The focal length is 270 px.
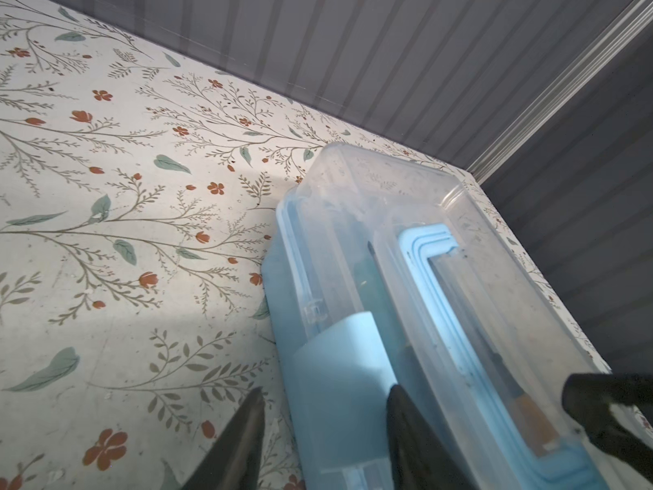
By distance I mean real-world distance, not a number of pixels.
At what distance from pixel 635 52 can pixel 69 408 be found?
0.894 meters

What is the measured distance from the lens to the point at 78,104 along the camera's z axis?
252 mm

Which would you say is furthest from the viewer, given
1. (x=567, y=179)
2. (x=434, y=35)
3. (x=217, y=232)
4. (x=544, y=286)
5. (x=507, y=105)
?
(x=507, y=105)

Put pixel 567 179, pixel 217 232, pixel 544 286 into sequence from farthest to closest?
pixel 567 179
pixel 544 286
pixel 217 232

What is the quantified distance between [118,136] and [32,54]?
4.53 inches

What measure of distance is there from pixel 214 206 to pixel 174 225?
0.041 meters

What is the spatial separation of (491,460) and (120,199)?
10.78 inches

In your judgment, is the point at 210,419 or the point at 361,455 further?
the point at 210,419

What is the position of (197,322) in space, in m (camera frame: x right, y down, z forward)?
(-0.091, 0.051, 0.194)

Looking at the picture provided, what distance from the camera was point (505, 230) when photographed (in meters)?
0.576

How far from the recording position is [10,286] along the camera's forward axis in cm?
15.8

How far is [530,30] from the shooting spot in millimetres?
505

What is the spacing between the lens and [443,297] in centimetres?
13.1

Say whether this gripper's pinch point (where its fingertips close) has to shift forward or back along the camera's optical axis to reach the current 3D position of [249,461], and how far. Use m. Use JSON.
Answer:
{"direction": "back", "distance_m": 0.019}

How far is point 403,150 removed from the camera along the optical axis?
1.865ft

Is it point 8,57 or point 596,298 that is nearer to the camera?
point 8,57

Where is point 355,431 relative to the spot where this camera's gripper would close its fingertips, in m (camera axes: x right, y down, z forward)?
(0.012, 0.014, 0.009)

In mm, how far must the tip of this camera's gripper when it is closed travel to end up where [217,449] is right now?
37

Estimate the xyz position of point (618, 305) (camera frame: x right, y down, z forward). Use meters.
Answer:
(0.521, 0.101, 0.491)

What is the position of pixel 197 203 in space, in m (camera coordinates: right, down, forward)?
(-0.119, -0.035, 0.252)

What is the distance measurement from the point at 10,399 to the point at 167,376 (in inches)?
2.63

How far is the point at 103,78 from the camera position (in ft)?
0.941

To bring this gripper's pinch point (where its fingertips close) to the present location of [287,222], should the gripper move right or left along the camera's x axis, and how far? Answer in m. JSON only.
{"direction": "left", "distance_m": 0.023}

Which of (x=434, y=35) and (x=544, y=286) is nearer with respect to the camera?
(x=434, y=35)

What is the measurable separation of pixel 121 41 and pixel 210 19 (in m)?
0.128

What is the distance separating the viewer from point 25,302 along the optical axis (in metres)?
0.157

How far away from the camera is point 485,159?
0.720m
